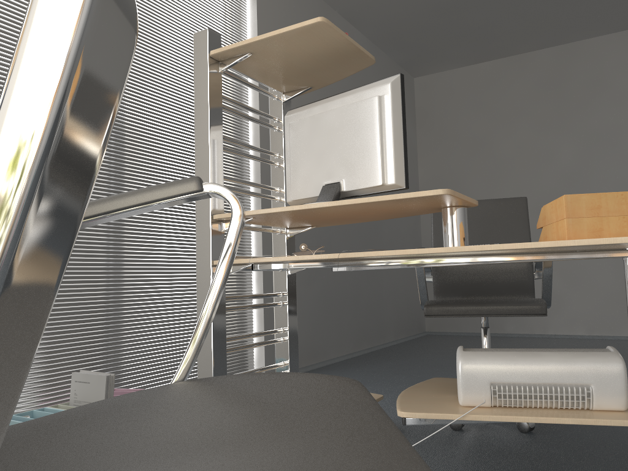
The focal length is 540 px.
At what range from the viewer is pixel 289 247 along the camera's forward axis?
2309 mm

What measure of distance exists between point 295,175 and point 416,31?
3.80 meters

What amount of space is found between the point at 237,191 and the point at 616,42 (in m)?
4.94

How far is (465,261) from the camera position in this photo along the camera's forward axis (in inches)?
65.0

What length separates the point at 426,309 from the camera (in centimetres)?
230

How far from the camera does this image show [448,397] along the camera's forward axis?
5.52 feet

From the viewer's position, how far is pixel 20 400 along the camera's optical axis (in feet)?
7.25

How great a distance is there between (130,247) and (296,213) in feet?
4.26

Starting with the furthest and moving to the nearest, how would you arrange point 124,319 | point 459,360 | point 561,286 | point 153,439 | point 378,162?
point 561,286
point 124,319
point 378,162
point 459,360
point 153,439

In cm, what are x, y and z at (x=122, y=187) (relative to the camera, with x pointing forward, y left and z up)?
(273, 96, 24)

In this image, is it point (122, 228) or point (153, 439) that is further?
point (122, 228)

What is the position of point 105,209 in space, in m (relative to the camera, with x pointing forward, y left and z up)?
(0.66, 0.25, 0.03)

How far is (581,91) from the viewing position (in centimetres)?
549

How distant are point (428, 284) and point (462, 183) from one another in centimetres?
120

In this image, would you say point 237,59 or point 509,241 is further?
point 509,241

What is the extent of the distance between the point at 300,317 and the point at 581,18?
3824 millimetres

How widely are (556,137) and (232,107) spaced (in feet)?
12.0

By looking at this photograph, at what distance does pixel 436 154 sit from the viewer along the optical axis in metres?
6.23

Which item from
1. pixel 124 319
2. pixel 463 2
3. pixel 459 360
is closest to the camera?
pixel 459 360

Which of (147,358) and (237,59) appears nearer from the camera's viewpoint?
(237,59)

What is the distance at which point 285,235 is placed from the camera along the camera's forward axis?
7.53 feet

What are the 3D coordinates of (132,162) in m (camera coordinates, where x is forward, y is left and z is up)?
(2.79, 0.93, 0.38)

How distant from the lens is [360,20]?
16.2 feet
